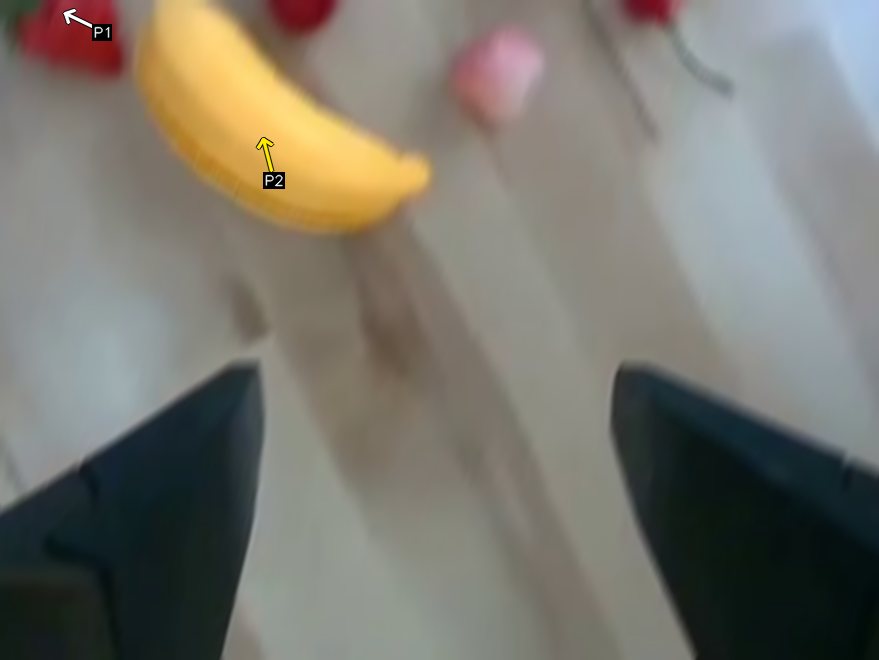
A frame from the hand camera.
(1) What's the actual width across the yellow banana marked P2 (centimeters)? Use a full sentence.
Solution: The span of the yellow banana marked P2 from edge to edge is 3.6 centimeters.
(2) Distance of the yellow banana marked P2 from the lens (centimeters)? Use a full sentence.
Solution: The yellow banana marked P2 is at a depth of 21.7 centimeters.
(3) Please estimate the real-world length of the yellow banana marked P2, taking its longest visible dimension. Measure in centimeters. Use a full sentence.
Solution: Judging from the image, the yellow banana marked P2 is about 8.6 centimeters long.
